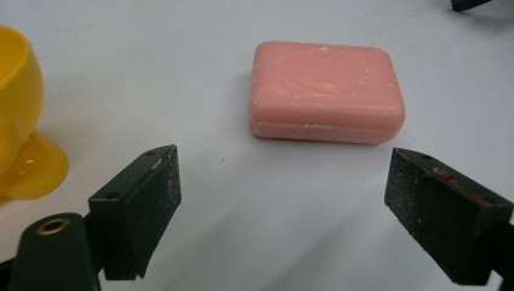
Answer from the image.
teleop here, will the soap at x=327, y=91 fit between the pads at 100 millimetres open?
Yes.
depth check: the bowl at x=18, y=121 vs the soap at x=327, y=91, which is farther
The soap.
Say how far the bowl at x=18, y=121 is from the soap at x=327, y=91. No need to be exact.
13 centimetres.
